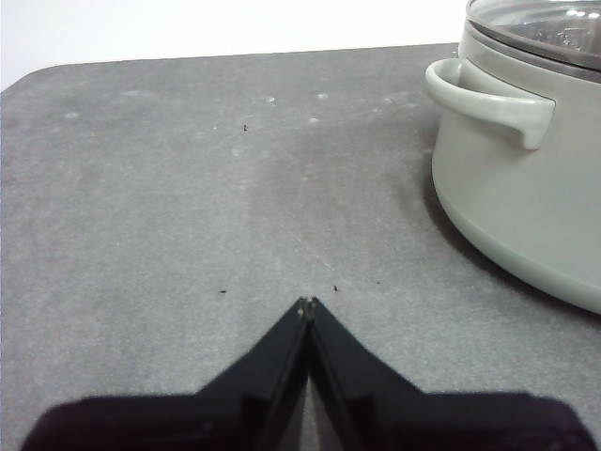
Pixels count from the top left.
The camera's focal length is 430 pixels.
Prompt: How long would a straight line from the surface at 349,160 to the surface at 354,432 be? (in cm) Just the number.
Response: 35.9

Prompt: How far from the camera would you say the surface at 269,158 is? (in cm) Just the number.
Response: 41.8

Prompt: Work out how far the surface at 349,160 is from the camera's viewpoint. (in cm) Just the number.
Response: 41.0

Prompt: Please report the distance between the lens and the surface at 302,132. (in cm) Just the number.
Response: 46.1

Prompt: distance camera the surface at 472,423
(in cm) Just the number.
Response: 5.2

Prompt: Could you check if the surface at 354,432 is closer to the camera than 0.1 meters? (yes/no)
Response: Yes.

